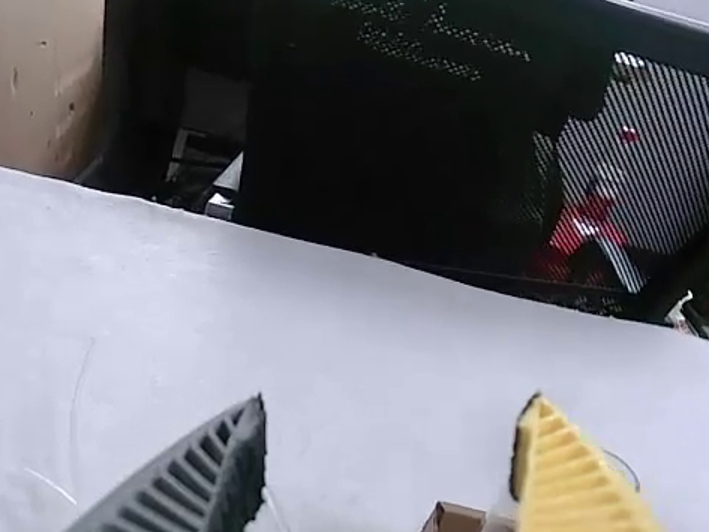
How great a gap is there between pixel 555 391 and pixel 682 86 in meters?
0.318

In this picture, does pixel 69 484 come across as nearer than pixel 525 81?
Yes

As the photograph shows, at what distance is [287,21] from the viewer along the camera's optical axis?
1.908 feet

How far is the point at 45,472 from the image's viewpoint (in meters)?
0.292

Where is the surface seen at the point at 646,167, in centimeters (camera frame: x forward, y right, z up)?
(65.3, 27.2, 9.2)

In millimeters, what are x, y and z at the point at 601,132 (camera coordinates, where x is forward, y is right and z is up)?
(631, 223, 121)

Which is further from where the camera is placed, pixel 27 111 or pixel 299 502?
pixel 27 111

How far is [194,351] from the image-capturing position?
15.29 inches

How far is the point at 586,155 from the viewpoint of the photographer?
64.6cm

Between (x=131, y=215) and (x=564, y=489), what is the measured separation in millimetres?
448

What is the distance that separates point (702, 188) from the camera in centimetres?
66.7

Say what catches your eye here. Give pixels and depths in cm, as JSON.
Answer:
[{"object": "brown cardboard panel", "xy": [41, 47], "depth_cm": 138.6}]

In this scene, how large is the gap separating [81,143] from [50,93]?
9.84 inches

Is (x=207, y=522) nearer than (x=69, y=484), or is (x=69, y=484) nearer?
(x=207, y=522)

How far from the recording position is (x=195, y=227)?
1.670 ft

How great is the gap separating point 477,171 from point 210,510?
595 millimetres

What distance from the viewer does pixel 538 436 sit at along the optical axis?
12.0 cm

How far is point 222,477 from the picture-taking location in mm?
99
